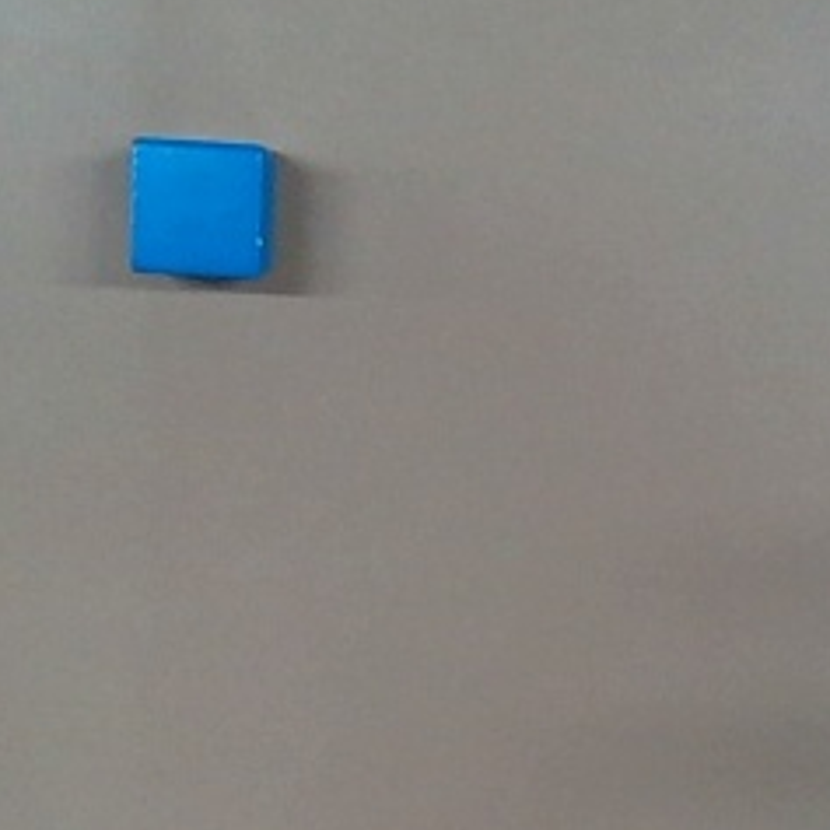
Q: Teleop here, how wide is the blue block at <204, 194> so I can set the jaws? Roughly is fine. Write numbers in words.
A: fifty-two millimetres
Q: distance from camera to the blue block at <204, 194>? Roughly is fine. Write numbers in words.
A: five hundred two millimetres
